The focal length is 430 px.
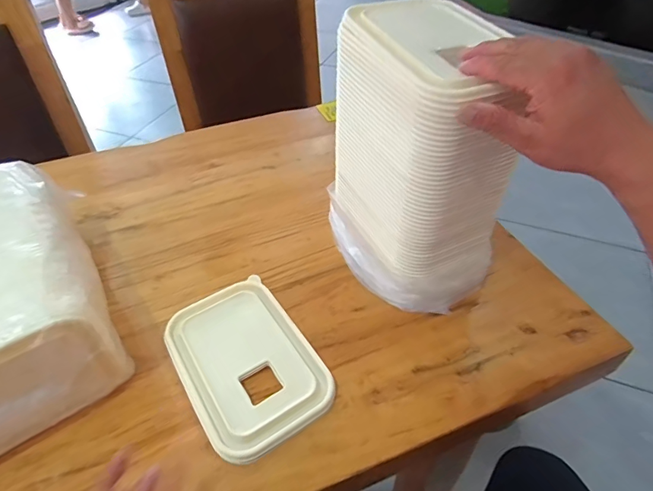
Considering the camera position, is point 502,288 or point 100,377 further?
point 502,288

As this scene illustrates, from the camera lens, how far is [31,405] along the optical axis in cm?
39.5

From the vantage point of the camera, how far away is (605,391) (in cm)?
123.5

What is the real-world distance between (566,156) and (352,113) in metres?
0.239

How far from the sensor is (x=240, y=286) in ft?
1.783

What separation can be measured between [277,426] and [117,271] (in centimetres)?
32.5

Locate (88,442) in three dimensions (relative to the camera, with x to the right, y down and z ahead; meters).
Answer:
(-0.236, 0.195, 0.424)

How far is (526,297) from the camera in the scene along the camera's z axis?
548 millimetres

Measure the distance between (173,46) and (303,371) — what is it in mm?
1013

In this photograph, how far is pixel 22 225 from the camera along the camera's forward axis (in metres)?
0.443

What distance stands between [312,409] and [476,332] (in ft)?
0.699

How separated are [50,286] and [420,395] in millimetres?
377

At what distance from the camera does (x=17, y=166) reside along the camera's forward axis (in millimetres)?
527

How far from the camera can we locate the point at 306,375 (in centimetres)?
45.8

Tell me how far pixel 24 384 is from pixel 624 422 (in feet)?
4.608

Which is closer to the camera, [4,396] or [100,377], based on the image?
[4,396]

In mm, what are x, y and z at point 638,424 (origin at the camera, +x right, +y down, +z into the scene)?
(846, 485, 1180)

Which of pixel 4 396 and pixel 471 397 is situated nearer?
pixel 4 396

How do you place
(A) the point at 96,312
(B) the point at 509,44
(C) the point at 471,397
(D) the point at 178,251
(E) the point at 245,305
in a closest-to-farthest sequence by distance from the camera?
(B) the point at 509,44, (A) the point at 96,312, (C) the point at 471,397, (E) the point at 245,305, (D) the point at 178,251

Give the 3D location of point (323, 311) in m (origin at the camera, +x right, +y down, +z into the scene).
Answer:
(-0.004, 0.081, 0.531)

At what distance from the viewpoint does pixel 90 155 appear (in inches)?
32.18

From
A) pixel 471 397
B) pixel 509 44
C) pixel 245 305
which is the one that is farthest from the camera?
pixel 245 305

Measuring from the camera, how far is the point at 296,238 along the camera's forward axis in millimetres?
629
